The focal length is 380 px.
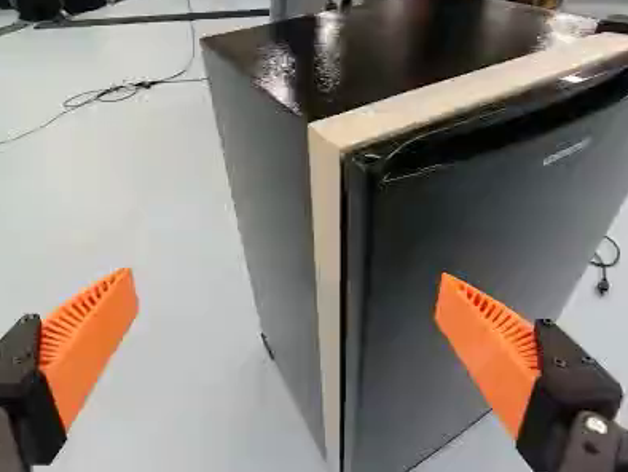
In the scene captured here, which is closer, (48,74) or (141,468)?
(141,468)

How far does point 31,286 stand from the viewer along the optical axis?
1178 mm

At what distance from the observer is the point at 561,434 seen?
0.115 m

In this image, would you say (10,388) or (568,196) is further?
(568,196)

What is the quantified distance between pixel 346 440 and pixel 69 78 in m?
3.151

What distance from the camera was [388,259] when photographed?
33.3cm

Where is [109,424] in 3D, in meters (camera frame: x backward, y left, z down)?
(-0.870, 0.458, 0.417)

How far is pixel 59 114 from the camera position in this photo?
85.10 inches

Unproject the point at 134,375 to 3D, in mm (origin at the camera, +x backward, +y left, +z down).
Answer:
(-956, 444, 340)

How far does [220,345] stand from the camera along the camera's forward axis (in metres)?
1.015

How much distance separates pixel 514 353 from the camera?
5.29 inches

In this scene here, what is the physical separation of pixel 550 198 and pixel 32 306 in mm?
1329

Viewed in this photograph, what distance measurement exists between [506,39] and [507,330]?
441mm

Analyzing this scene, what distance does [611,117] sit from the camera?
382mm

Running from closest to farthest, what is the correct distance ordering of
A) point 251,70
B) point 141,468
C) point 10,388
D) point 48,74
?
point 10,388 < point 251,70 < point 141,468 < point 48,74

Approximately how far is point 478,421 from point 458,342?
85.0 centimetres

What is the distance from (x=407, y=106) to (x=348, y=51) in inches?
6.27

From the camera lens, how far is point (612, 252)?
1.255m

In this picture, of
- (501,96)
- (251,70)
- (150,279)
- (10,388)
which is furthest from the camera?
(150,279)

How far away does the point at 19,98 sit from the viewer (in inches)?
93.90

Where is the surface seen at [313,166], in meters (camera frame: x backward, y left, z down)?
(-0.334, 0.001, -0.062)

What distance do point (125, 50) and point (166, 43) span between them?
1.212 ft
